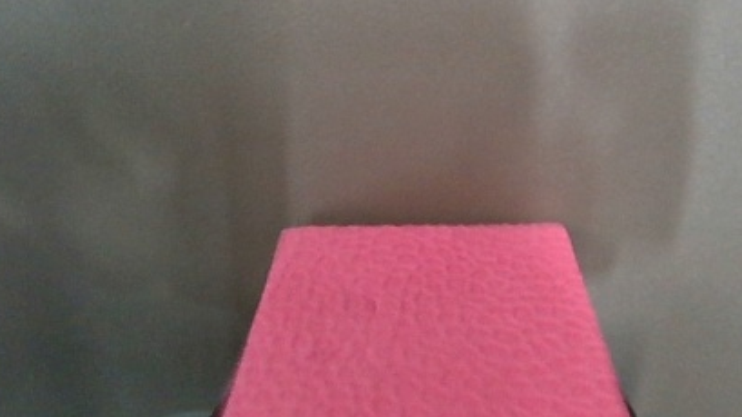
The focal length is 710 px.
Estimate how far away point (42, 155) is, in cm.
14.3
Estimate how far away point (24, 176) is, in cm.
14.4
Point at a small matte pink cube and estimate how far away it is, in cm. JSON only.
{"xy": [423, 408], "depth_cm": 10.5}
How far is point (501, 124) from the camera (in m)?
0.14
